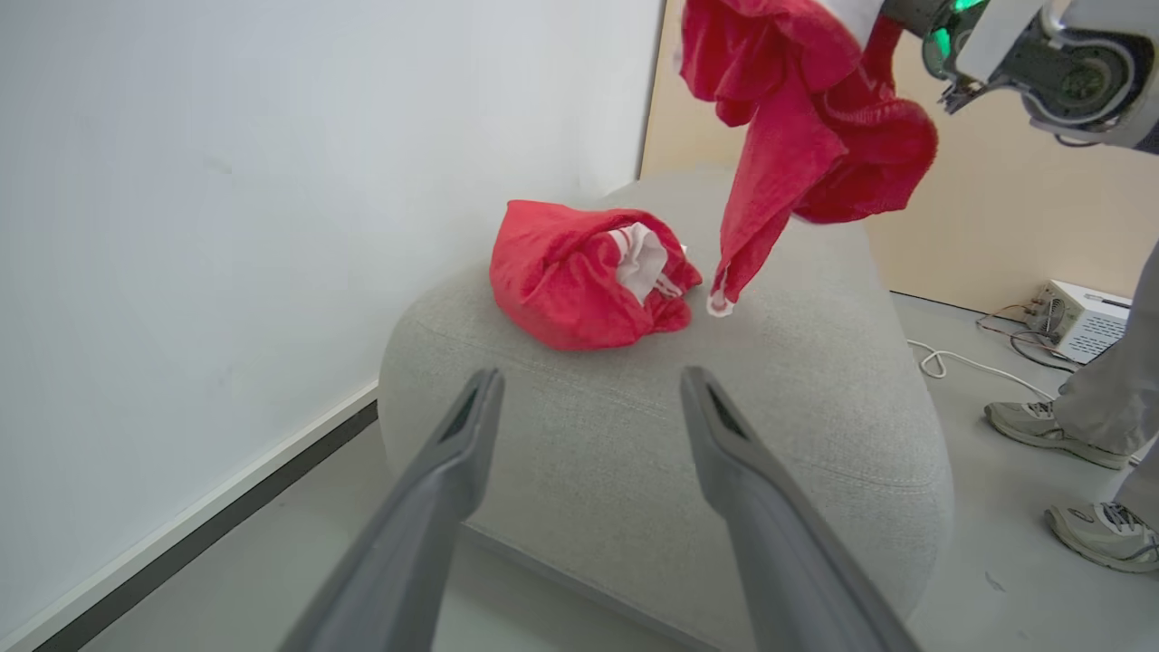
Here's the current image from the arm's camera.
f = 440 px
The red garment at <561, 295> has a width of 12.0 cm.
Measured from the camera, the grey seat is 39.8 cm away.
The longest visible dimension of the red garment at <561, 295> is 20.3 cm.
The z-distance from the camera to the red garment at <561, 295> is 36.9 cm.
